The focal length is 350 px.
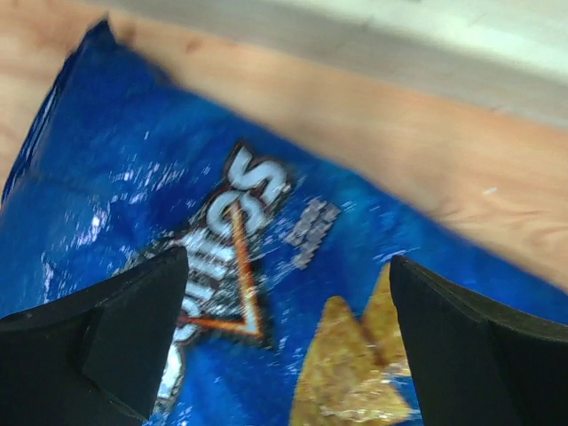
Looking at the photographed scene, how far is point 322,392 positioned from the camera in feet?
0.556

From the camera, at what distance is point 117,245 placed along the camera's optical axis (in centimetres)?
16.4

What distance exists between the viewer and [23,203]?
0.157 meters

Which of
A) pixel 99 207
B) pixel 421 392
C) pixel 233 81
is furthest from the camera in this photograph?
pixel 233 81

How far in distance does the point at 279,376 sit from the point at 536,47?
0.611 feet

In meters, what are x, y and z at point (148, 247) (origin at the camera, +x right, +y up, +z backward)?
(-0.068, -0.015, -0.168)

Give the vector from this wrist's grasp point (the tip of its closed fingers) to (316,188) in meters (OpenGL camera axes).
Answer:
(0.014, 0.032, -0.024)

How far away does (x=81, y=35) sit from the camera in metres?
0.181

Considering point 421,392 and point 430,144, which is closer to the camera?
point 421,392

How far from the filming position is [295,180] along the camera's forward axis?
17.3 centimetres

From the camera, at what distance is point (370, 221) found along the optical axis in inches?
6.93

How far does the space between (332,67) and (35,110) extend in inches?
6.35

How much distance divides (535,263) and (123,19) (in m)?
0.272

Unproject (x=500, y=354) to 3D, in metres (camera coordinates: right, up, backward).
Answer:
(0.044, -0.029, -0.072)

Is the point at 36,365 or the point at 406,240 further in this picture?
the point at 406,240

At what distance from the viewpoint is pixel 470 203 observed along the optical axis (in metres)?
0.202

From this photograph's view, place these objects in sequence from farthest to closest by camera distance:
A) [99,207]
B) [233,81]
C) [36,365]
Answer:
[233,81] → [99,207] → [36,365]

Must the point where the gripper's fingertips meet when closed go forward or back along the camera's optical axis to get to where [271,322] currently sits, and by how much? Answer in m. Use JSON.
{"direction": "forward", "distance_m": 0.020}

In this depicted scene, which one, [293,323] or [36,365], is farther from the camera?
[293,323]

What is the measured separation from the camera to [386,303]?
0.171 m

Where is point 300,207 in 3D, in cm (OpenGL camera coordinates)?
(0.5, 0.4, -17.3)

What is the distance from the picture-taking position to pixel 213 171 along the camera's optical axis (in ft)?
0.555

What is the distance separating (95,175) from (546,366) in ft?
0.568

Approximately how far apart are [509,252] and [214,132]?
0.183 m

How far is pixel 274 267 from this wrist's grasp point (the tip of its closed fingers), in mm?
24

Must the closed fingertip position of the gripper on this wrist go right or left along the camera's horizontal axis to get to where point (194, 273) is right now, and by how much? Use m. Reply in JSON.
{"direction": "left", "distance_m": 0.046}

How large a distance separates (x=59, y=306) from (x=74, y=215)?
0.091m
